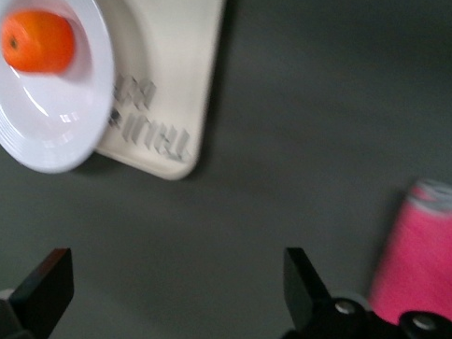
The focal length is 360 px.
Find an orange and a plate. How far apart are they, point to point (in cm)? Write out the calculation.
Orange: pixel (37, 37), depth ≈ 35.0 cm
Plate: pixel (48, 118), depth ≈ 42.4 cm
Offset in the image plane ≈ 7.8 cm
Depth offset = 42.4 − 35.0 = 7.4 cm
Straight-line distance = √(offset in the image plane² + depth offset²) = √(7.8² + 7.4²) = 10.8 cm
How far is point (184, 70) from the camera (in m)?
0.338
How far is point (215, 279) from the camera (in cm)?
36.2
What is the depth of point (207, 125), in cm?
33.9
